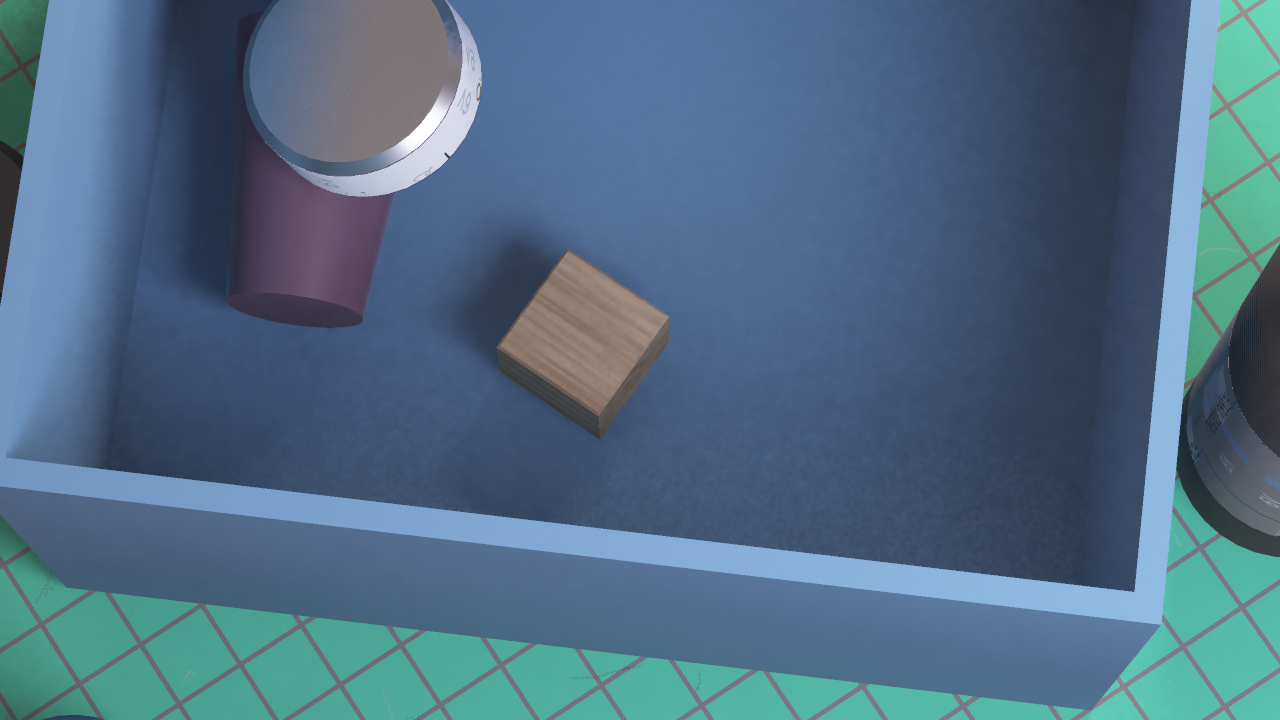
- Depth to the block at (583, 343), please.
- Approximately 1.53 metres
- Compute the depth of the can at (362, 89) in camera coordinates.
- Approximately 1.48 metres
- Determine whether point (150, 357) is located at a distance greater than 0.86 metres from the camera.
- Yes
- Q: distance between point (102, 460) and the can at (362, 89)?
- Approximately 0.19 metres
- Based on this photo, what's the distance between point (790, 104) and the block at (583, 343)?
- Approximately 0.14 metres
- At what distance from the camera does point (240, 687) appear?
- Approximately 1.55 metres
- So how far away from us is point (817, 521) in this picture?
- Approximately 1.56 metres
